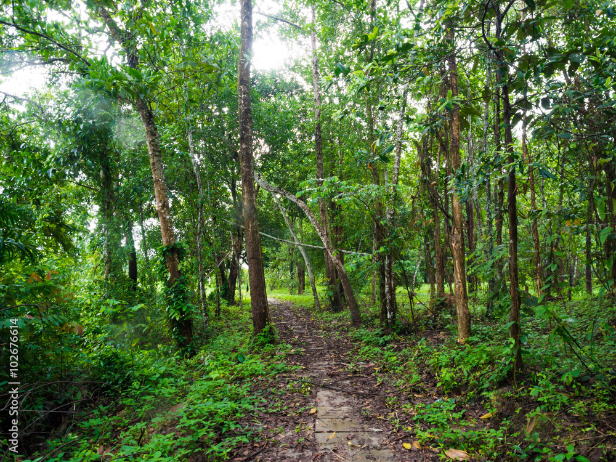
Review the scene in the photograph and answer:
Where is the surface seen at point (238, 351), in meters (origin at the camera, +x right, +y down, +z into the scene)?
(-1.53, 2.63, 7.03)

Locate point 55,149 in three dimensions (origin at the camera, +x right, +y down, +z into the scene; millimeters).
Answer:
(-8307, -2661, 10562)

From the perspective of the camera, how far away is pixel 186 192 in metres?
11.3

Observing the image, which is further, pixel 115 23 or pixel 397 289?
pixel 397 289

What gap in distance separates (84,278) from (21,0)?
9901 millimetres

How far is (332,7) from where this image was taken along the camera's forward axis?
9195mm

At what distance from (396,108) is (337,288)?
712cm

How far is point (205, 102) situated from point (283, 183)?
4.78m

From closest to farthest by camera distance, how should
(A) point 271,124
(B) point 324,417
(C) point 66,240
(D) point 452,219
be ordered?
(B) point 324,417 < (D) point 452,219 < (C) point 66,240 < (A) point 271,124

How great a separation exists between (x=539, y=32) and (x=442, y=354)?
448 cm

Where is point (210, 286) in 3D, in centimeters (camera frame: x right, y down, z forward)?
(-432, 245, 1430)

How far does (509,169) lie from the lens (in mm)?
3264

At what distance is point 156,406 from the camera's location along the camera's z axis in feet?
14.1

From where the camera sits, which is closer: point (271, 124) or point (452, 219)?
point (452, 219)

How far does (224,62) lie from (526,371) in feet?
24.4

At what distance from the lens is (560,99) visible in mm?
3379

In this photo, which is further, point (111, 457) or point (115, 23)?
point (115, 23)

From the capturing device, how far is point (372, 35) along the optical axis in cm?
360

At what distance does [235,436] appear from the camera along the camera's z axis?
3562 millimetres

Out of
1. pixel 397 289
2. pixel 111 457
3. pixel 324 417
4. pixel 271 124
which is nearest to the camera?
pixel 111 457

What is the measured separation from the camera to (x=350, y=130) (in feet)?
37.8

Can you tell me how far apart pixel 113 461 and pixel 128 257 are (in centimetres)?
1122

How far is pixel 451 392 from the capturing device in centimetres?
447
